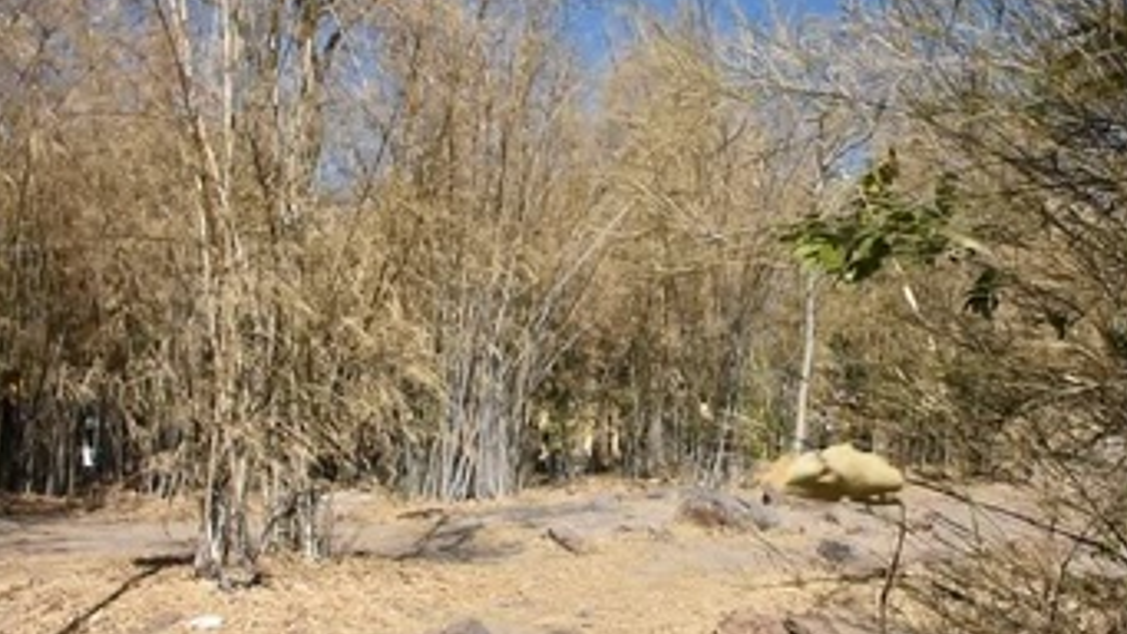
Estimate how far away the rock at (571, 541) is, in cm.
1050.8
